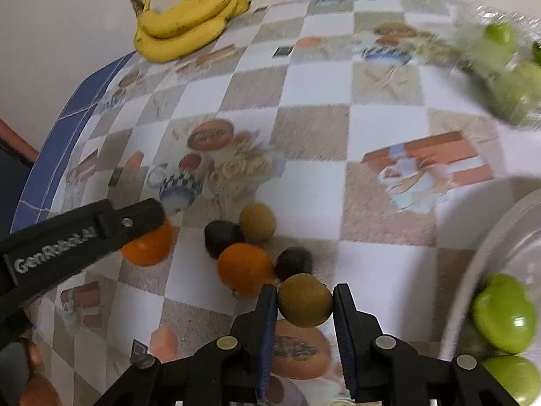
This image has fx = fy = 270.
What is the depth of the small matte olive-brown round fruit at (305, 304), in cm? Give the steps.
Actual size ≈ 2.4 cm
Opposite edges: (305, 273), (305, 327)
Apparent size = 327 - 273 = 54 px
Depth = focal length × actual size / apparent size = 270 × 2.4 / 54 = 12.0 cm
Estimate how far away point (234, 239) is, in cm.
18.0
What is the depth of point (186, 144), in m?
0.244
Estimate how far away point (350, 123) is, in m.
0.209
